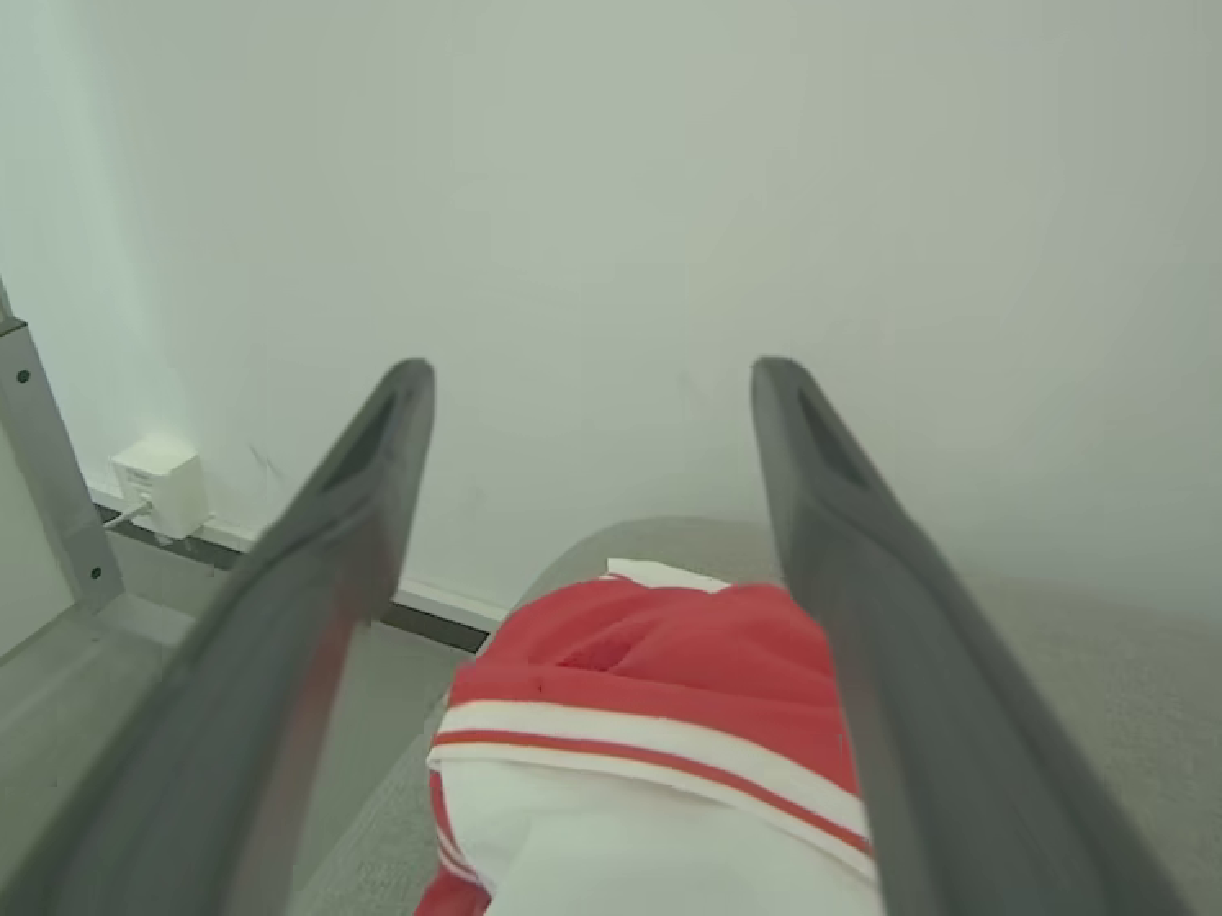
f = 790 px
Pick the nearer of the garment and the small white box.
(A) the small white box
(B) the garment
B
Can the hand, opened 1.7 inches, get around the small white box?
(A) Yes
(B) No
B
